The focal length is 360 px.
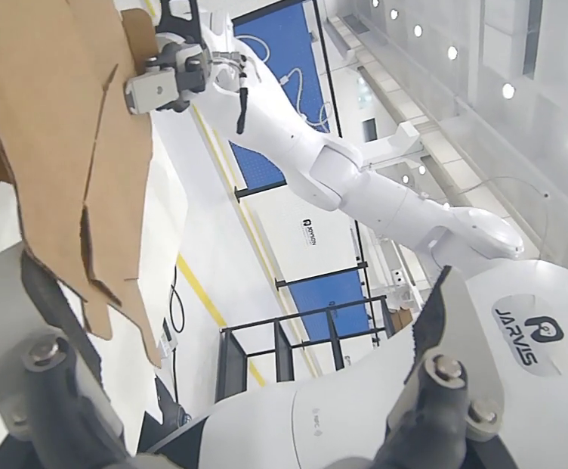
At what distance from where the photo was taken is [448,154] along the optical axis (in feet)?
18.303

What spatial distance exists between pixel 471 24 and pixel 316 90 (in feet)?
10.059

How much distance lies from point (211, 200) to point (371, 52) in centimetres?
501.1

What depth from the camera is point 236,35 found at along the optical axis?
2763 mm

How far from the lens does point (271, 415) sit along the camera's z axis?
544mm

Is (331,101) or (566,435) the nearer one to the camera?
(566,435)

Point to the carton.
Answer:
(49,110)

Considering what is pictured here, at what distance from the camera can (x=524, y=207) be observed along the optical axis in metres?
4.784

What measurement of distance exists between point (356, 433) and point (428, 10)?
6393 millimetres

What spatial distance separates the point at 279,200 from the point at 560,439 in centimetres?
346.2

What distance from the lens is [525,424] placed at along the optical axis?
0.349 m

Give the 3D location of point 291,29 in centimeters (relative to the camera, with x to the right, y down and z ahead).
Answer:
(5.3, -152.2, 274.0)

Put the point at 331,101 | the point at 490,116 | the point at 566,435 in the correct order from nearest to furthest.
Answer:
the point at 566,435 < the point at 331,101 < the point at 490,116

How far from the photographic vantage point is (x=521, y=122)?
4.541 meters

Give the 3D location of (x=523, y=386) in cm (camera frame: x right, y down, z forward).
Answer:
(23.8, 15.0, 36.0)

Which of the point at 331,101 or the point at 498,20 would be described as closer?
the point at 331,101

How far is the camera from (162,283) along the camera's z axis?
0.580 m

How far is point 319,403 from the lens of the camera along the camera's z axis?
0.517 m
